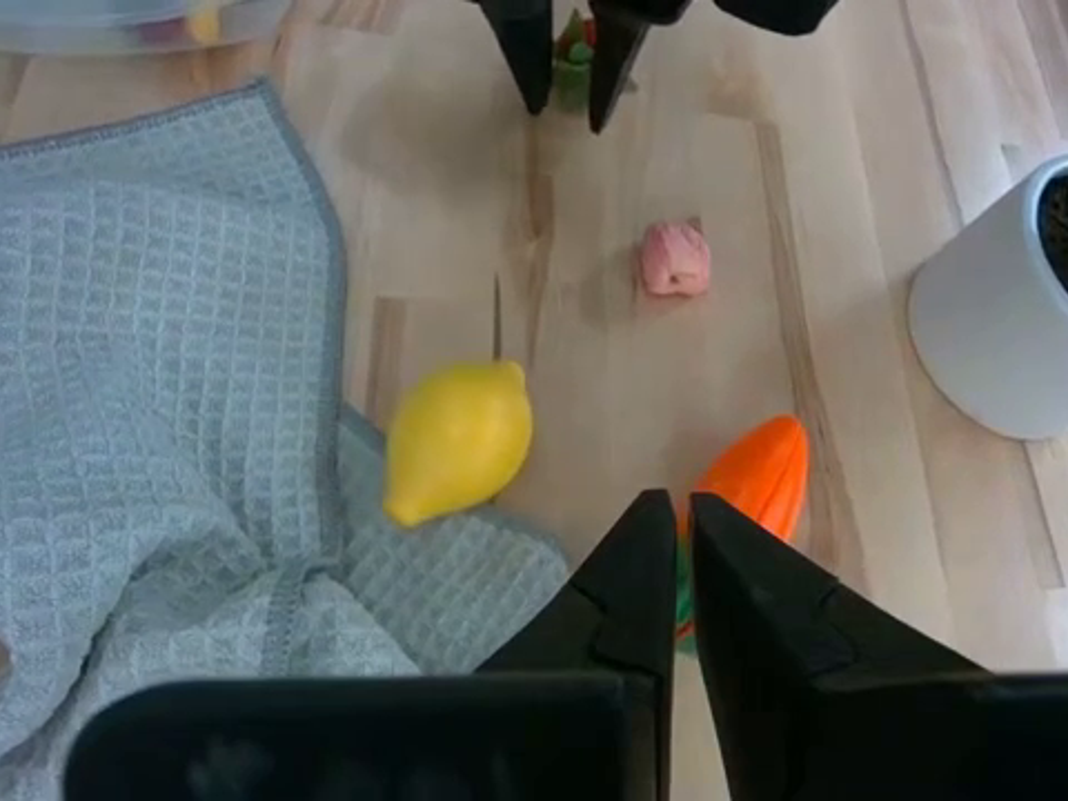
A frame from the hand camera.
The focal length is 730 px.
**In normalised coordinates running from -1 at the left edge to +1 at the right edge, is the grey cloth at (159, 541)'s horizontal coordinate negative or positive?
a) positive b) negative**
b

**Suppose the white pot at (1029, 368) gets nudged to the left in the picture; would it end up more centred?
a) no b) yes**
b

**After a vertical flip (top swapped with bottom), which half of the image would the part of the grey cloth at (159, 541) be in, left or right?
a) left b) right**
a

**Could the gripper sweep through the whole right half of the photo and hit the white pot at (1029, 368)?
a) no b) yes**
b

